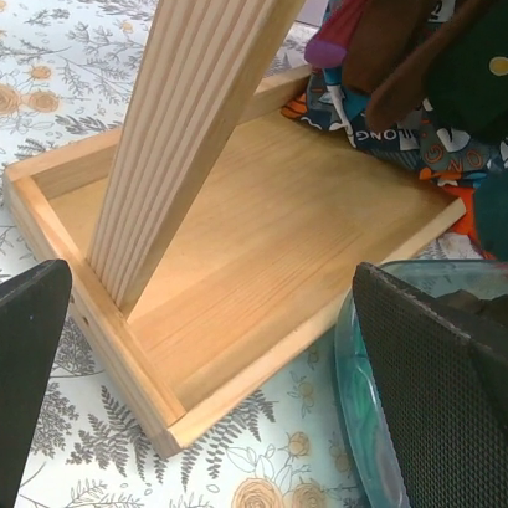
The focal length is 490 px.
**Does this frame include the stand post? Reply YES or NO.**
YES

